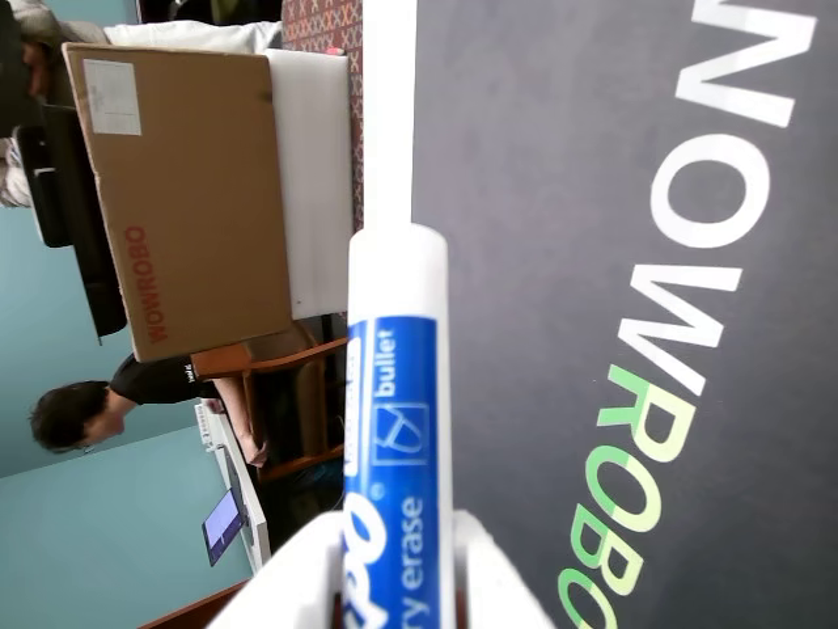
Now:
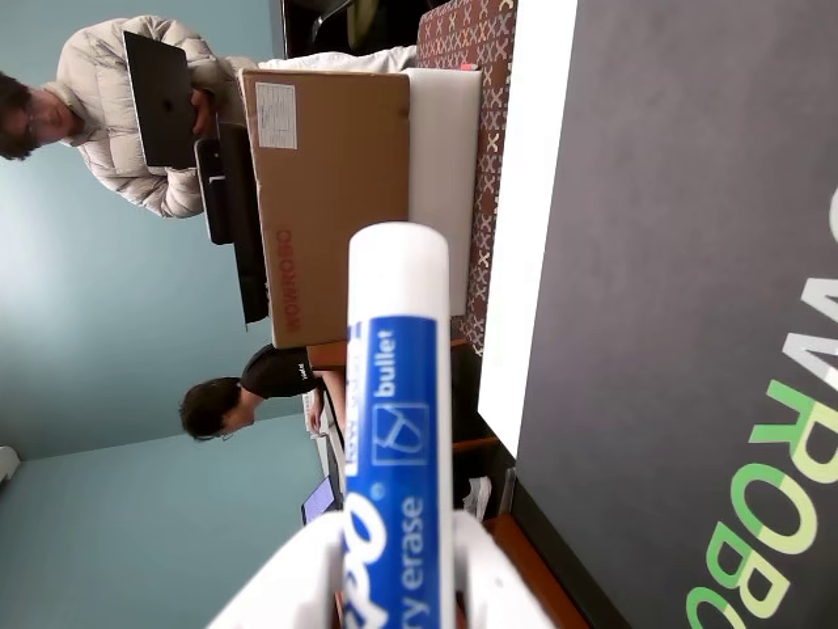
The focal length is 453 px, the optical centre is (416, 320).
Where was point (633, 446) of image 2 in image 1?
[500, 435]
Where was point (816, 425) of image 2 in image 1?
[652, 406]
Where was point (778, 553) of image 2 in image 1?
[630, 532]
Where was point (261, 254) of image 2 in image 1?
[108, 257]
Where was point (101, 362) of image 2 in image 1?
out of view
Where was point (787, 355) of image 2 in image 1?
[622, 340]
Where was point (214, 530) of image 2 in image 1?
[101, 564]
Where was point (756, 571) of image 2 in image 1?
[613, 550]
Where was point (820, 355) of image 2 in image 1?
[650, 339]
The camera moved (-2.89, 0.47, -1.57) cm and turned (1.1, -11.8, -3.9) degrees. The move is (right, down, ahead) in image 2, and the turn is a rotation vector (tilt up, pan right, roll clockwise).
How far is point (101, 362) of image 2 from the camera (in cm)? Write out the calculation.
Same point in image 1: out of view, so can't triangulate
Depth: about 226.7 cm
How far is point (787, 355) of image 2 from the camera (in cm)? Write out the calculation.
Same point in image 1: (622, 340)
Lens distortion: small
Corrected for the turn = (622, 340) rotated by (-1.1, 11.8, 3.9) degrees = (746, 371)
Parallax in x = 746 - 787 = -41 px
Pixels from centre = 746 - 416 = 330 px
Depth = (focal length * move right - pixels from centre * move ahead) / parallax = (453 * (-2.89) - 330 * (-1.57)) / (-41) = (-1309.17 - (-518.1)) / (-41) = -791.07 / (-41) = 19.3 cm
